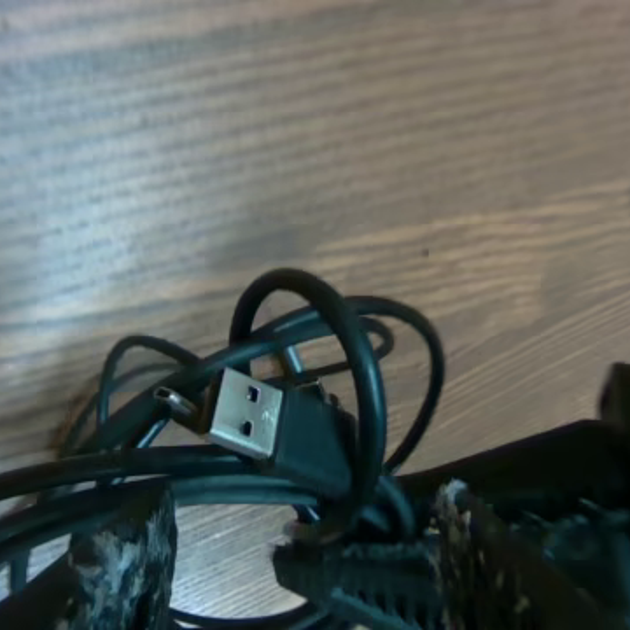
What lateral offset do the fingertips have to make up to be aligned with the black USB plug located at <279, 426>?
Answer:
Left: 0.008 metres.
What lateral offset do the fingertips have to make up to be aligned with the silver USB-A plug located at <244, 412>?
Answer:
Left: 0.015 metres.
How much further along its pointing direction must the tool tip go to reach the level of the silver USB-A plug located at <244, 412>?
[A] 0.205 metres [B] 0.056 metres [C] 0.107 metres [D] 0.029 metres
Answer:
D
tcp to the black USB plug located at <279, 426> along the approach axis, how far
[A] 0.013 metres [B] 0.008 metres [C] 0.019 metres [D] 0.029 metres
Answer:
D
